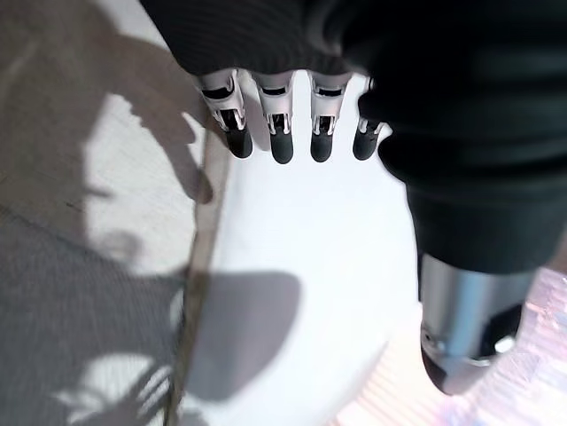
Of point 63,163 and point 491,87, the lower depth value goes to point 491,87.
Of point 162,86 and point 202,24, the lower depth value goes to point 202,24.
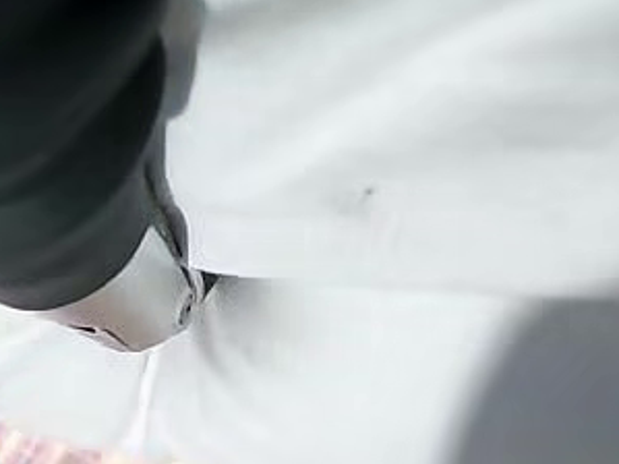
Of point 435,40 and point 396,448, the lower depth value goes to point 435,40.
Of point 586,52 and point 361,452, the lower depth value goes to point 586,52.
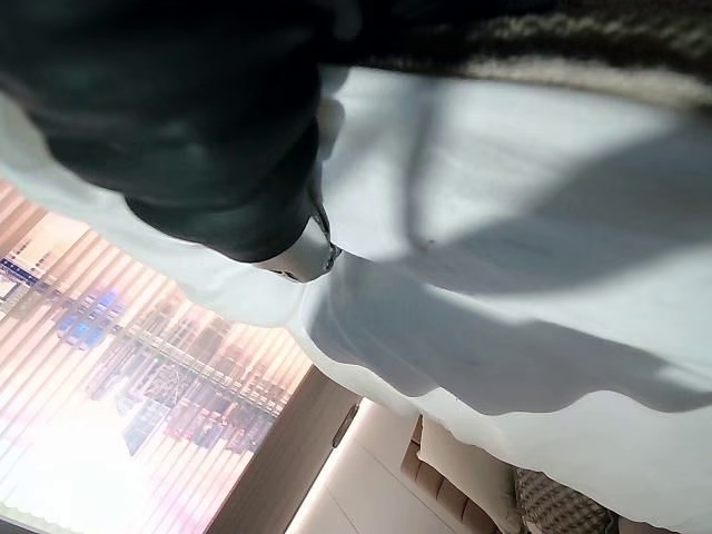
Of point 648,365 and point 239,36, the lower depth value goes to point 239,36.
